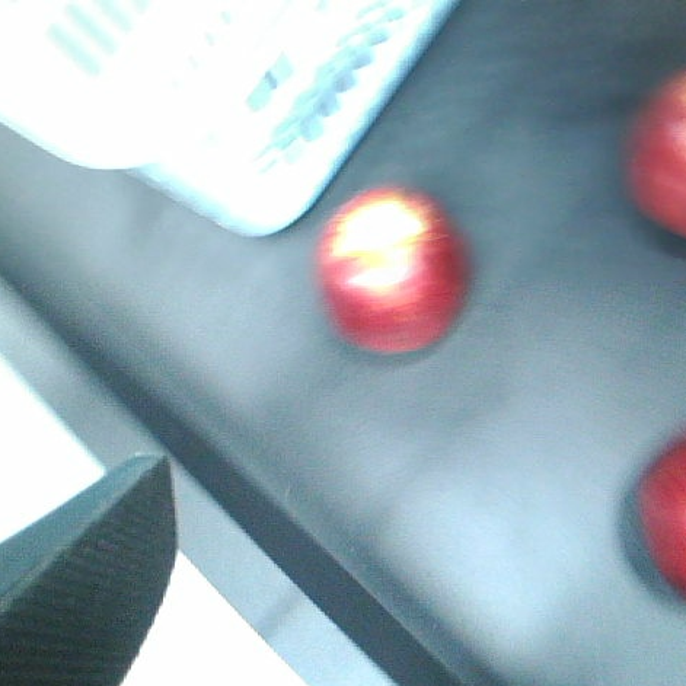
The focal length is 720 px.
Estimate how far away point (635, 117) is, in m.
0.393
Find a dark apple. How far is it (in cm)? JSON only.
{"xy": [392, 265], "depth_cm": 30.6}
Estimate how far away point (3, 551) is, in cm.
8.5
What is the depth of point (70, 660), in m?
0.088
